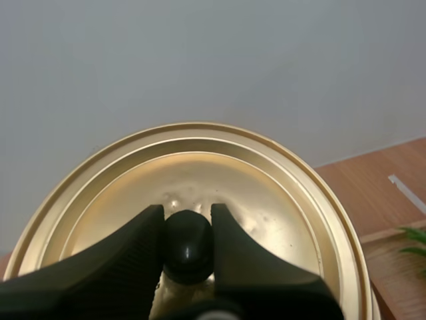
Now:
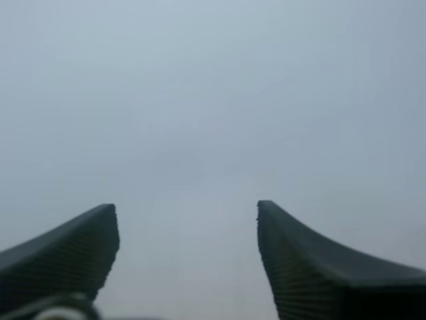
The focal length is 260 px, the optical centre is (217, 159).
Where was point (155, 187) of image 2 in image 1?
out of view
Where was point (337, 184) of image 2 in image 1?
out of view
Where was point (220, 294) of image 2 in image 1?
[116, 101]
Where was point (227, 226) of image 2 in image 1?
out of view
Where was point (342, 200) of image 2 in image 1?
out of view
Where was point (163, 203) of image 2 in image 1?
out of view
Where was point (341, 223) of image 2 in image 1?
out of view
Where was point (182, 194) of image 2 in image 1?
out of view
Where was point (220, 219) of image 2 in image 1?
out of view
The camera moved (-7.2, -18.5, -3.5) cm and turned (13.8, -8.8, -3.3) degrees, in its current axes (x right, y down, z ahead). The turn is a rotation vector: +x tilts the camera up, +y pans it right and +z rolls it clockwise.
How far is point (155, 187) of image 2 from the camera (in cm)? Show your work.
Match in image 1: out of view, so can't triangulate
Depth by eye ≈ 26.7 cm
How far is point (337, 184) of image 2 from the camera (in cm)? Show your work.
Match in image 1: out of view, so can't triangulate
Depth by eye ≈ 27.7 cm
